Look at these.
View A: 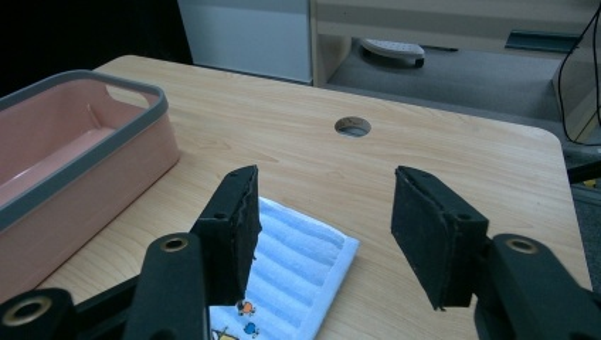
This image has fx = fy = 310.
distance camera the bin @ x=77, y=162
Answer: Approximately 0.266 m
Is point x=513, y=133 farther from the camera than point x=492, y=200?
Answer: Yes
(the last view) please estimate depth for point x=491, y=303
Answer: Approximately 0.064 m
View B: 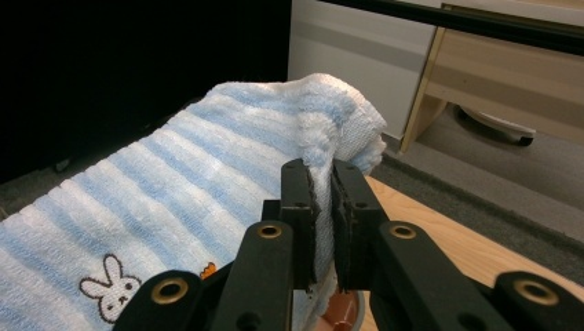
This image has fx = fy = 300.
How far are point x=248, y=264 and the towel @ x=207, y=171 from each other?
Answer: Approximately 0.104 m
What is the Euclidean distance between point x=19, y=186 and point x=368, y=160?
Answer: Approximately 1.533 m
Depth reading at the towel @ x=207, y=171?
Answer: Approximately 0.155 m
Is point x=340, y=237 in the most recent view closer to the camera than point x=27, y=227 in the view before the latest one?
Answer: Yes
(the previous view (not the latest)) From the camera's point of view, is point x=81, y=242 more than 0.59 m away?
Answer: No
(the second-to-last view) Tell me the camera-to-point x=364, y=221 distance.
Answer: Approximately 0.309 m
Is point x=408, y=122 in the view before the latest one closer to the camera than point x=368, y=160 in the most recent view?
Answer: No
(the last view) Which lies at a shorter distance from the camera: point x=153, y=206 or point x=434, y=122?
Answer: Point x=153, y=206
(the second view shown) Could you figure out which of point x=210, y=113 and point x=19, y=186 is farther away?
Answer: Point x=19, y=186
